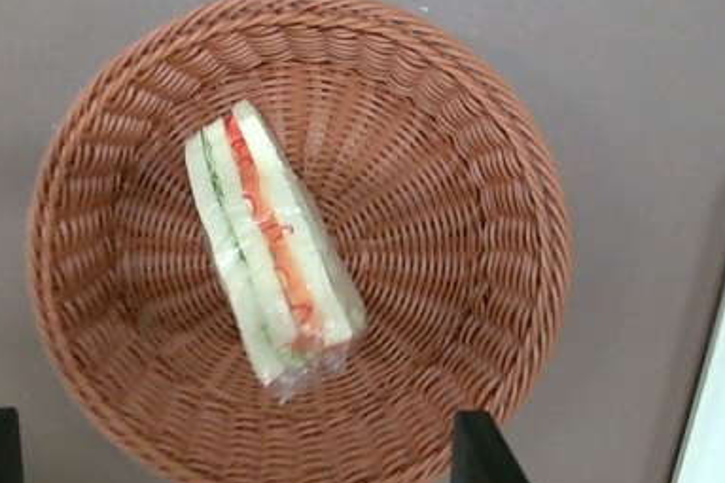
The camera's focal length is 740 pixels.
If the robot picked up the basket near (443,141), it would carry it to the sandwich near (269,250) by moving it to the left in the frame.
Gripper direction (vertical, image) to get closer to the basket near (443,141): up.
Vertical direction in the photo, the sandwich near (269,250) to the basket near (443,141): up.
